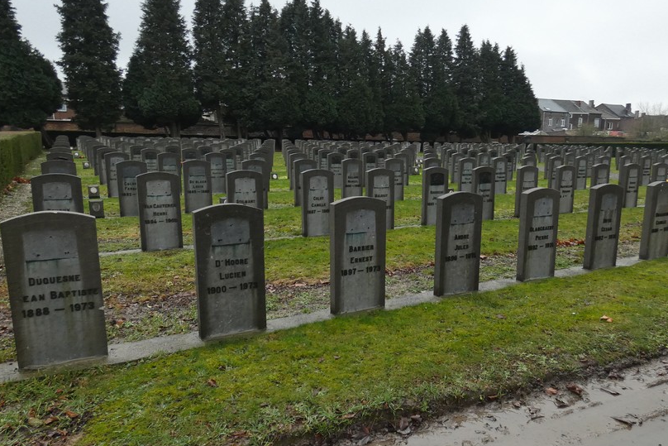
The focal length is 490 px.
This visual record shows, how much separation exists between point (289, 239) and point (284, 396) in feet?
21.1

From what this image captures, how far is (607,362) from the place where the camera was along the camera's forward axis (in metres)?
5.08

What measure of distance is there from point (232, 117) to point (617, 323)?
4439 centimetres

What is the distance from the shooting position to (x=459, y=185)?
598 inches

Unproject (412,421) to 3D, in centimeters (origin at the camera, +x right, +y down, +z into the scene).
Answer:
(67, 167, 413)

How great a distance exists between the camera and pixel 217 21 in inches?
1827

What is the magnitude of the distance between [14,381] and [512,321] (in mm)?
5293

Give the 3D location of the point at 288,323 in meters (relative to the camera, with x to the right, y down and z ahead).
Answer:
(-0.54, 1.21, 5.94)

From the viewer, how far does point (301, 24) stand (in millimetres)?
48178

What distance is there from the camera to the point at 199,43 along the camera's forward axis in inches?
1830

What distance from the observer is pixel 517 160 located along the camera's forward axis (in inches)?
1378

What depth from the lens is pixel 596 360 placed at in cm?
509

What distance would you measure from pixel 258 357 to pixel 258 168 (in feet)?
33.2

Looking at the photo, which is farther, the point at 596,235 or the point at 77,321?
the point at 596,235

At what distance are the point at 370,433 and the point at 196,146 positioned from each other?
24.5 meters

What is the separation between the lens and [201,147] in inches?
865

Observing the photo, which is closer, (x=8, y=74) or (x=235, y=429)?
(x=235, y=429)

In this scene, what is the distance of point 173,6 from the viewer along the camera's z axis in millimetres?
45428

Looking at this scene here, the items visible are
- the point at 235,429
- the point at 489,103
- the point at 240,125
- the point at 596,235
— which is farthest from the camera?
the point at 489,103

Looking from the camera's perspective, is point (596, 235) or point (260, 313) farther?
point (596, 235)

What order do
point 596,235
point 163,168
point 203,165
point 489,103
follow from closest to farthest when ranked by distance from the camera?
point 596,235 < point 203,165 < point 163,168 < point 489,103

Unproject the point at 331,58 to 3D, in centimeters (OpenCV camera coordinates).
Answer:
(-26, -1604, 4830)

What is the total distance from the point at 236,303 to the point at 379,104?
1835 inches
